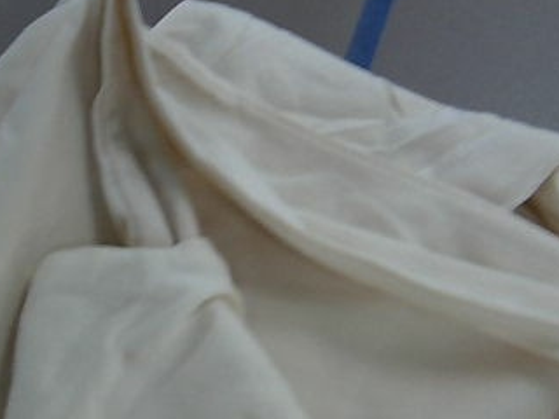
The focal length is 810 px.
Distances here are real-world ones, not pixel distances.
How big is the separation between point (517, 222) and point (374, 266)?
0.185 feet

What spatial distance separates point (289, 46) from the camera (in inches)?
11.41

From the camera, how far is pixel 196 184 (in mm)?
251

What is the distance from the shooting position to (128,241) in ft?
0.77

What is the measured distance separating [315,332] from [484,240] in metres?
0.07

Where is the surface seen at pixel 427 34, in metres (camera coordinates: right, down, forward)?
(0.055, -0.066, 0.318)

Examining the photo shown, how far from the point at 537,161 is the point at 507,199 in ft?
0.06

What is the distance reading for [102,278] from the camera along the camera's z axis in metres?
0.22

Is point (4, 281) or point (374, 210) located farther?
point (374, 210)

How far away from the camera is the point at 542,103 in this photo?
12.22 inches

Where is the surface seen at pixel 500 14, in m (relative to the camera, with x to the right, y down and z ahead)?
(0.084, -0.075, 0.328)

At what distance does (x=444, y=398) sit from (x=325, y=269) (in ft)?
0.17

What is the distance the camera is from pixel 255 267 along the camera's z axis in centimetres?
25.0

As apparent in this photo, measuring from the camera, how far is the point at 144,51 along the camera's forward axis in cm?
25.1

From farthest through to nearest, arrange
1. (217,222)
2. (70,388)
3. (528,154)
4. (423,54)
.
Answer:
(423,54) → (528,154) → (217,222) → (70,388)

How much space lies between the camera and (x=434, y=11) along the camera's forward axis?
32.4 cm

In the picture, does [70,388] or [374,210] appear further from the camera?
[374,210]

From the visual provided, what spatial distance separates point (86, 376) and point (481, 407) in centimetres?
11.8

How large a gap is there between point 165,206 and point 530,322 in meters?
0.12

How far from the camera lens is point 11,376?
20.7 centimetres

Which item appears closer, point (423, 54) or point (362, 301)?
point (362, 301)

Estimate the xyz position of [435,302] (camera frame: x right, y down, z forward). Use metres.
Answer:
(0.047, 0.029, 0.254)

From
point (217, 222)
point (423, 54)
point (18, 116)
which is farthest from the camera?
point (423, 54)
